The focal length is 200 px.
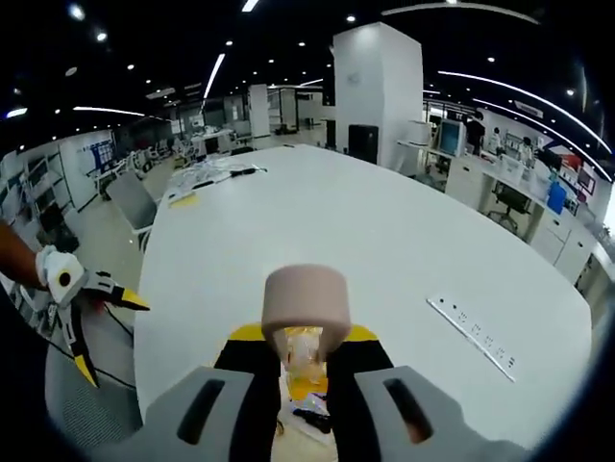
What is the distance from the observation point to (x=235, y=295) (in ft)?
1.255

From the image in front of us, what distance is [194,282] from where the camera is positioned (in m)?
0.409

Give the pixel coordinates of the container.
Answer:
(302,431)

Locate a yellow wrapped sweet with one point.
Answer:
[306,365]

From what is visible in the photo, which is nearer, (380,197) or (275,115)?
(380,197)

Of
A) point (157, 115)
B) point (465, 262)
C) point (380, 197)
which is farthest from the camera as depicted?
point (157, 115)

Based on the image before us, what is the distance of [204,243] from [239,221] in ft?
0.452

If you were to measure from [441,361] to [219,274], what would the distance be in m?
0.483

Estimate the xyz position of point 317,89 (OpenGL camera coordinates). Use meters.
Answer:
(0.420, 4.846, -5.582)

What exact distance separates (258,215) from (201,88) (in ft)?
22.503

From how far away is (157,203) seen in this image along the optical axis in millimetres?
1360

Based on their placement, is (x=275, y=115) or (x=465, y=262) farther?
(x=275, y=115)

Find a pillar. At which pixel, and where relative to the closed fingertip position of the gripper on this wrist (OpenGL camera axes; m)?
[380, 87], offset (0.980, 1.991, -1.919)

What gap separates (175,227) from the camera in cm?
61.7

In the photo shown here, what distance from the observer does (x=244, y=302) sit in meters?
0.369

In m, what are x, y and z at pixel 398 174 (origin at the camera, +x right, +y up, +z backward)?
(0.501, 0.316, -0.982)

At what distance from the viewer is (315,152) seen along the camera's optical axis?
1416mm

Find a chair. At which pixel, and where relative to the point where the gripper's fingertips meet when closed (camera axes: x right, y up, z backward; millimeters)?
[135, 197], offset (-1256, 319, -972)

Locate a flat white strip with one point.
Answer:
(476, 331)

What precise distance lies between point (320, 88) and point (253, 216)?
22.743 feet

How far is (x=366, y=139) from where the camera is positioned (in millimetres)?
2389

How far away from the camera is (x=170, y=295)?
0.373 metres
